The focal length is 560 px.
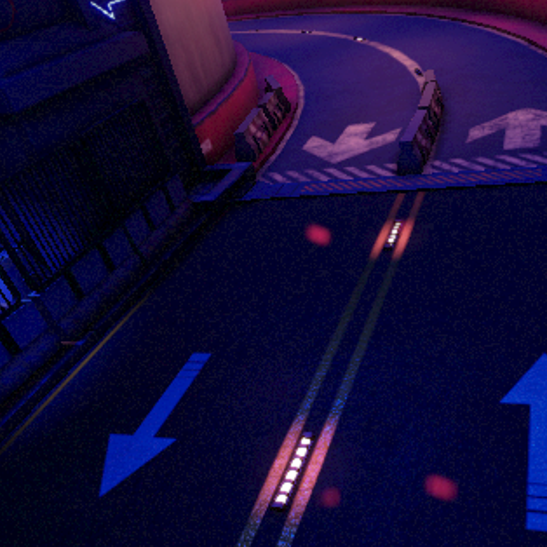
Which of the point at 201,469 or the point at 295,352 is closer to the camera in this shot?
the point at 201,469

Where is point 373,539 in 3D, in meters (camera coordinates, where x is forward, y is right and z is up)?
(5.76, 1.10, -2.95)

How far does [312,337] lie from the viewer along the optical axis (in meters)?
9.34

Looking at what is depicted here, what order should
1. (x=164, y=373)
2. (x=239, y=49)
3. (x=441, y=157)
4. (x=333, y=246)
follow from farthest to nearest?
(x=239, y=49), (x=441, y=157), (x=333, y=246), (x=164, y=373)

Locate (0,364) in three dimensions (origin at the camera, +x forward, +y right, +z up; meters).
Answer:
(9.86, -4.32, -1.57)

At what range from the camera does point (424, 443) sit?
6696mm

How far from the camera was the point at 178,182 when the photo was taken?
14472 mm

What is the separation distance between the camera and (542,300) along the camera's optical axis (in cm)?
849

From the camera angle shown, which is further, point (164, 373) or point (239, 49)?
point (239, 49)

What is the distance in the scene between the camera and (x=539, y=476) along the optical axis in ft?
19.0

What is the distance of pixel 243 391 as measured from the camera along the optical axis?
8.62m

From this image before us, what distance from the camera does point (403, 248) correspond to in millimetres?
11116

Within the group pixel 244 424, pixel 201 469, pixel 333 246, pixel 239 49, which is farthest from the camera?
pixel 239 49

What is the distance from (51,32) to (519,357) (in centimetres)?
1111

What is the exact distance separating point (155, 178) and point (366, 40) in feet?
69.8

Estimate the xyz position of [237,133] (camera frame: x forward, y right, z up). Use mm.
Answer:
(17208, -871, 3932)

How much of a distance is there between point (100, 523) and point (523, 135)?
13.6 metres

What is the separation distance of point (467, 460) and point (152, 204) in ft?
31.1

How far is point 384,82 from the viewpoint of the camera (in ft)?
74.5

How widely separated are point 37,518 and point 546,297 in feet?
26.5

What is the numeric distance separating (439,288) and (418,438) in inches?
138

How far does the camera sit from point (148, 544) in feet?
21.8

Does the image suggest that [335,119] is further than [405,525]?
Yes
